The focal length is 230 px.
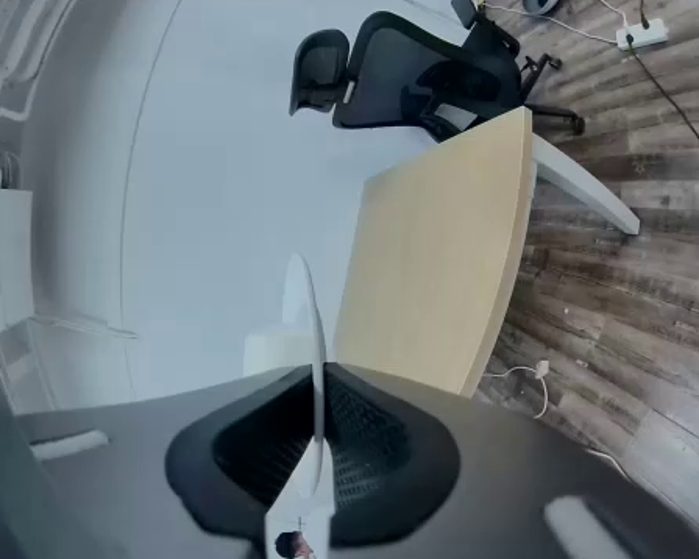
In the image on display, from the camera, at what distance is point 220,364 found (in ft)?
4.44

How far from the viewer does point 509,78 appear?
0.61 metres

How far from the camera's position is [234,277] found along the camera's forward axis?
1234mm

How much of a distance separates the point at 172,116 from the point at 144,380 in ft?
5.84

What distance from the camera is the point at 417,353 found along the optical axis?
56.5cm

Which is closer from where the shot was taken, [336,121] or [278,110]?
[336,121]

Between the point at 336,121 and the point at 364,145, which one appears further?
the point at 364,145

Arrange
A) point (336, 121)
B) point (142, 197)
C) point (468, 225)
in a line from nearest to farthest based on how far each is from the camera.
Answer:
point (468, 225), point (336, 121), point (142, 197)

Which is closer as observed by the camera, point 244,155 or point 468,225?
point 468,225

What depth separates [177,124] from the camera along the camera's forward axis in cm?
95.4

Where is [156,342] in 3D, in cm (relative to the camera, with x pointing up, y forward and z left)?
(-44.8, 124.2, 123.7)

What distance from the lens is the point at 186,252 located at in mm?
1149

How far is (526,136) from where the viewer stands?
312mm

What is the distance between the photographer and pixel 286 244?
4.062 feet

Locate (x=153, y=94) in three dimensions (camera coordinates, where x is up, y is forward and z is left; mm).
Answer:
(1081, 864, 1150)

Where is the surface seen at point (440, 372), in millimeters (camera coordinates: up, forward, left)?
(-193, 468, -189)

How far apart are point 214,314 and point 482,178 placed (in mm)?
1422

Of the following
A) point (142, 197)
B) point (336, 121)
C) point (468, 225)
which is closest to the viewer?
point (468, 225)

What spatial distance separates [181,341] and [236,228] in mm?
816

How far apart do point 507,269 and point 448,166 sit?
0.32 m

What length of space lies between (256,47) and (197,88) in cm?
42.5

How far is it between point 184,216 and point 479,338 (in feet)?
4.65

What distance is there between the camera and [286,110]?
41.47 inches
